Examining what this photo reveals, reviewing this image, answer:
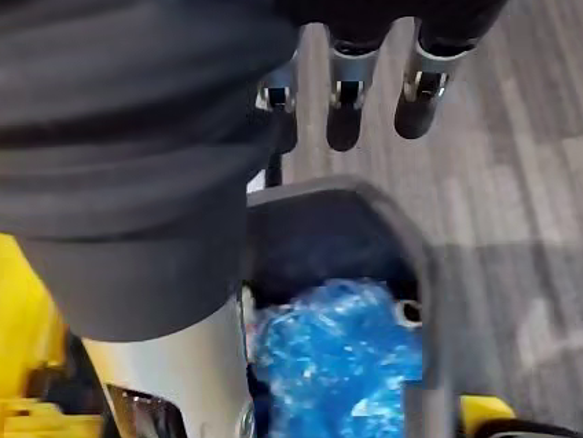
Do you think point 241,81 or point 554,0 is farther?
point 554,0

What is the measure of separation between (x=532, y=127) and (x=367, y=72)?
21.45 inches

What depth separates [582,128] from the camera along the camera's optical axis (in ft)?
1.881

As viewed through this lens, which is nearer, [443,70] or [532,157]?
[443,70]

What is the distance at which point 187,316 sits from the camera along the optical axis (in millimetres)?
68

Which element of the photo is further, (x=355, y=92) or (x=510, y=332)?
(x=510, y=332)

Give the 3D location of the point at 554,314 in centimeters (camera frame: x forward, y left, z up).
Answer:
(50.0, -31.2, -11.4)

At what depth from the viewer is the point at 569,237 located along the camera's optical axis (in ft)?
1.728

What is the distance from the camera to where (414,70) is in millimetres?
150

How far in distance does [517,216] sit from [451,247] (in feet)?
0.299

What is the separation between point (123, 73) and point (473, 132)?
2.214 ft

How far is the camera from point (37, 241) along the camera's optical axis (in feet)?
0.191

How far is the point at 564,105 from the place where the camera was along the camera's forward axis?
1.960 feet

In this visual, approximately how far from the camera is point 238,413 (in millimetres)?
87

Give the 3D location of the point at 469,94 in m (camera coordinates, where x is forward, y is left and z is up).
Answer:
(0.673, -0.282, 0.197)

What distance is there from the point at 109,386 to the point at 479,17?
0.116m

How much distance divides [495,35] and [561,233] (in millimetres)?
357

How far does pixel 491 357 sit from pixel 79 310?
1.793ft

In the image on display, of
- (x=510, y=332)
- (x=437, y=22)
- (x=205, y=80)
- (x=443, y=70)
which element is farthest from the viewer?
(x=510, y=332)

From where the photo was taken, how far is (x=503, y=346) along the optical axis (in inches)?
20.00

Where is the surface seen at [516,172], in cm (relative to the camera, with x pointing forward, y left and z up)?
(58.9, -31.2, 6.4)

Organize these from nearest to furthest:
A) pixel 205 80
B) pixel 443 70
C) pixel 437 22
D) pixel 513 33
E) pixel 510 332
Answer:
pixel 205 80 < pixel 437 22 < pixel 443 70 < pixel 510 332 < pixel 513 33

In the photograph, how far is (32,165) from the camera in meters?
0.053
